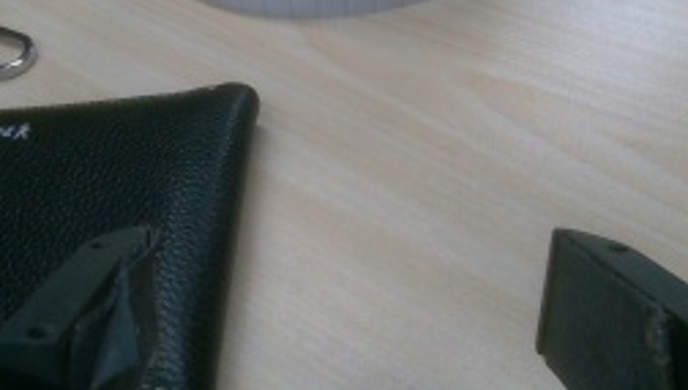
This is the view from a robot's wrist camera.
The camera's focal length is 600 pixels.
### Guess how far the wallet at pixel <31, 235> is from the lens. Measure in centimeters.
It's about 15.6 cm away.

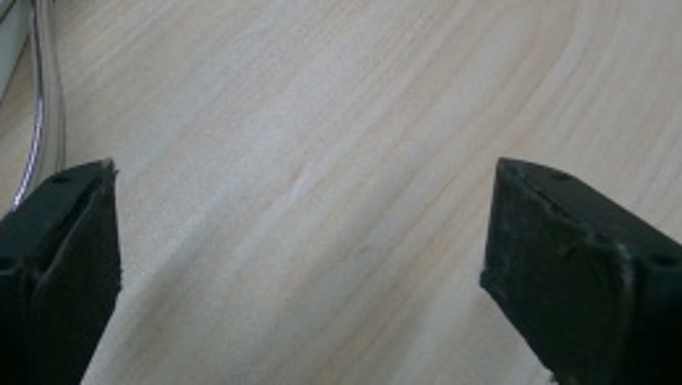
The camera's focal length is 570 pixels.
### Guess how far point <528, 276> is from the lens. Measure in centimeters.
It's about 9.0 cm away.

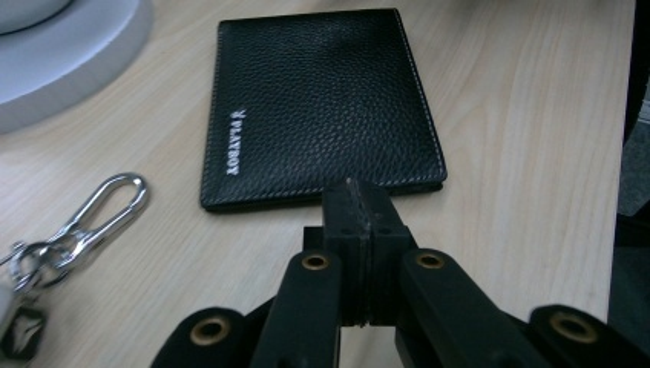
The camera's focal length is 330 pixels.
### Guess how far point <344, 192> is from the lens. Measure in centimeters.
It's about 9.5 cm away.

